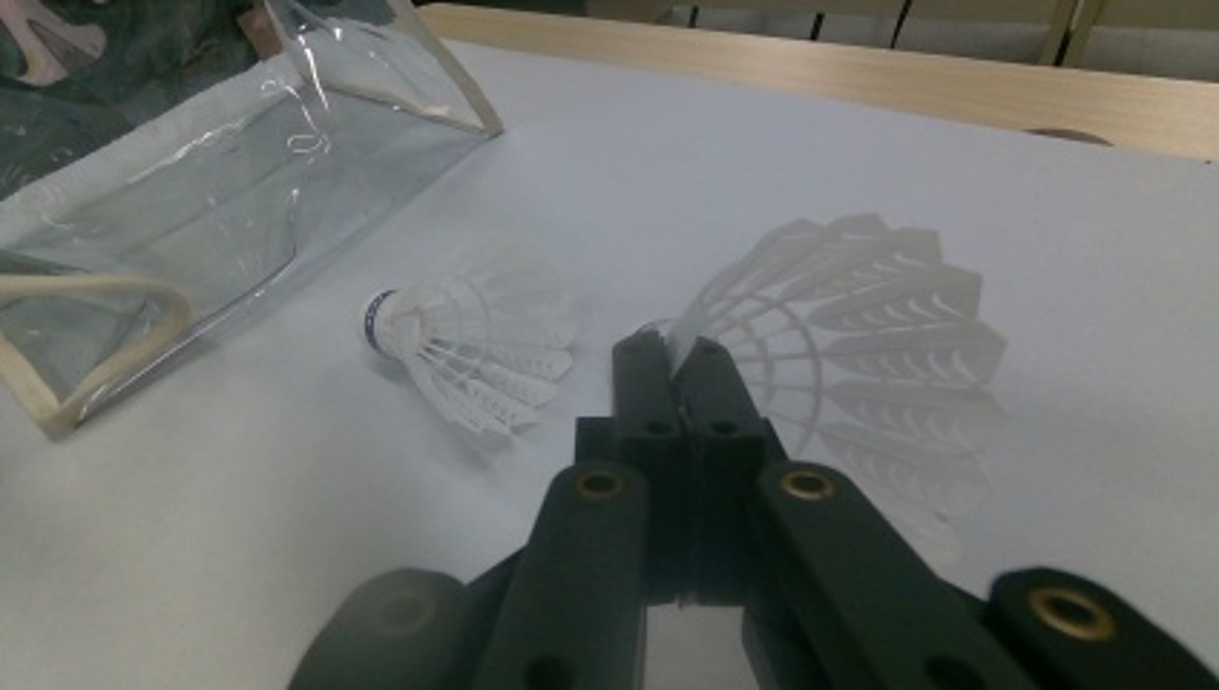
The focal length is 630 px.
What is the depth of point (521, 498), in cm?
18.9
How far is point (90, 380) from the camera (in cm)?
24.5
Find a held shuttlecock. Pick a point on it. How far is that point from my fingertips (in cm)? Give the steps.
Where the fingertips would meet: at (657, 391), depth ≈ 11.2 cm
Held shuttlecock: at (846, 357), depth ≈ 14.1 cm
Forward = object depth - fingertip depth = 14.1 - 11.2 = 2.9 cm
Right of the fingertips ≈ 4.5 cm
Down from the fingertips ≈ -0.5 cm
Total distance = √(forward² + right² + down²) = √(2.9² + 4.5² + (-0.5)²) = 5.4 cm
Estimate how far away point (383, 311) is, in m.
0.219
